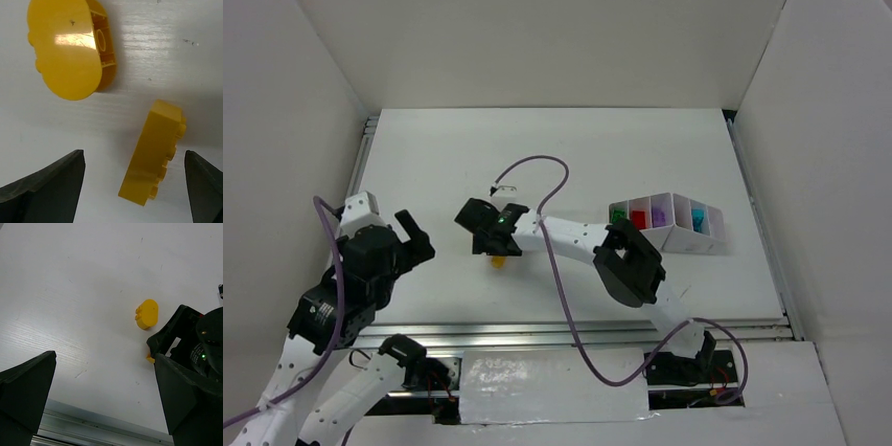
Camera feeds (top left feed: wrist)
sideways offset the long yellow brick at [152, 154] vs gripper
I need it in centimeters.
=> right by 1.1 cm
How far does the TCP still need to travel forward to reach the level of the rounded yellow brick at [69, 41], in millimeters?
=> 41 mm
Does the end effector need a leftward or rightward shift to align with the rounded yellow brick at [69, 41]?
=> left
